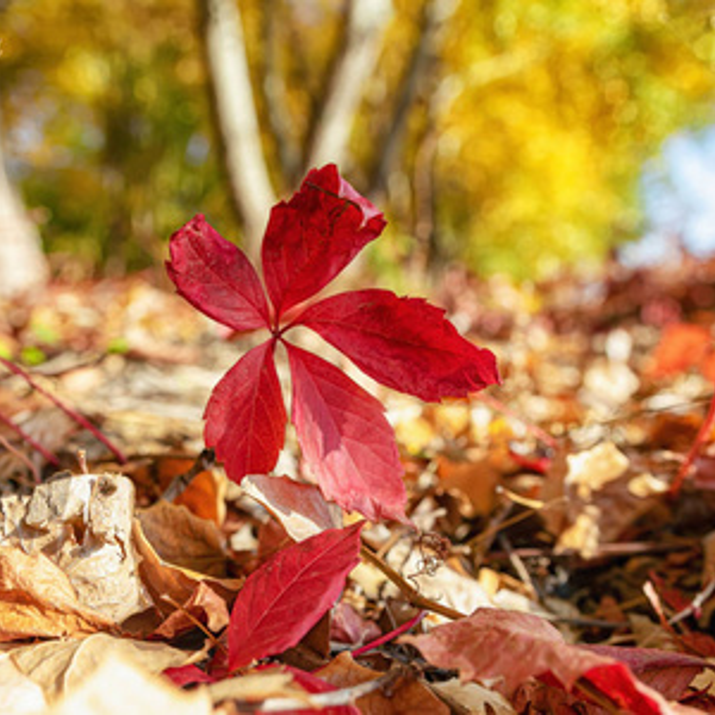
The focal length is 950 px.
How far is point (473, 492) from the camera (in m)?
0.45
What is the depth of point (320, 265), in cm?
28.4
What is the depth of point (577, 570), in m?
0.45
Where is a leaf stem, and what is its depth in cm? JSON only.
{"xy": [34, 384], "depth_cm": 37.0}
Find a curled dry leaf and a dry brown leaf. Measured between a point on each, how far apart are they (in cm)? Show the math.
Curled dry leaf: pixel (84, 537), depth ≈ 30.1 cm
Dry brown leaf: pixel (15, 604), depth ≈ 27.7 cm
Difference in the image plane ≈ 2.1 cm
Depth difference = 30.1 − 27.7 = 2.4 cm
Distance = √(difference in the image plane² + depth difference²) = √(2.1² + 2.4²) = 3.2 cm
